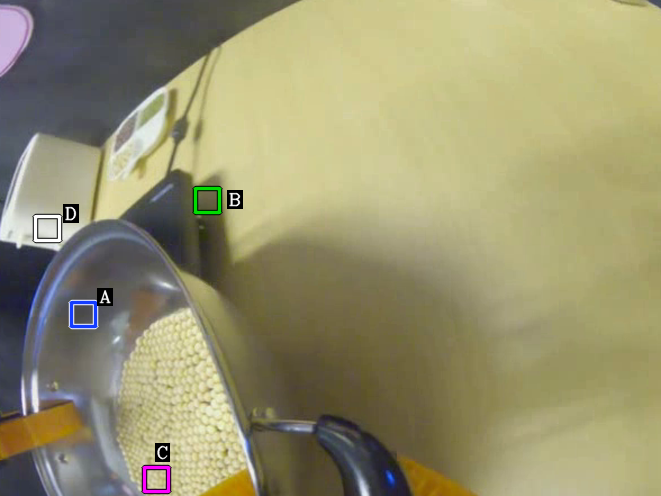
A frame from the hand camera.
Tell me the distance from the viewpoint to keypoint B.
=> 15.4 in
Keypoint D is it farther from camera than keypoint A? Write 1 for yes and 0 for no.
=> 1
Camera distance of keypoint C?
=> 7.7 in
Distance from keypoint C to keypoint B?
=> 12.7 in
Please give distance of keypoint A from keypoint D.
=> 15.4 in
